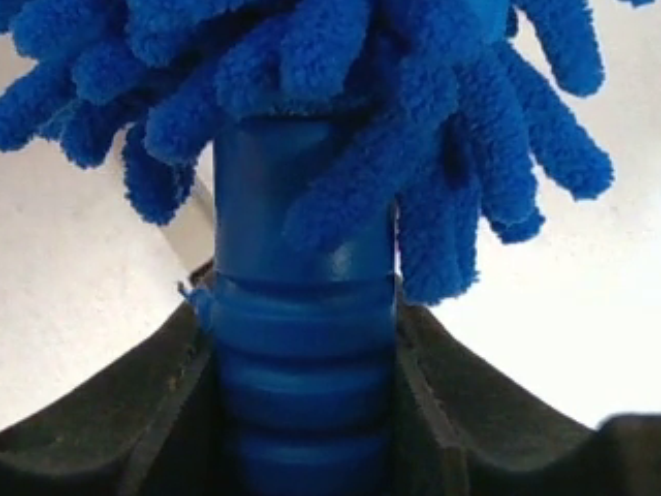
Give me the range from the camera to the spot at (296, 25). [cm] I'd estimate 8.6cm.
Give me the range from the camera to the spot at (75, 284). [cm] I'd estimate 45.8cm.
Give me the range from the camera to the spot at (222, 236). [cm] I'd estimate 10.9cm.
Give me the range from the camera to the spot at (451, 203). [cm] I'd estimate 10.6cm.
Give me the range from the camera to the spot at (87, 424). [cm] I'd estimate 8.0cm.
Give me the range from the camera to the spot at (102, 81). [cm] I'd estimate 9.7cm.
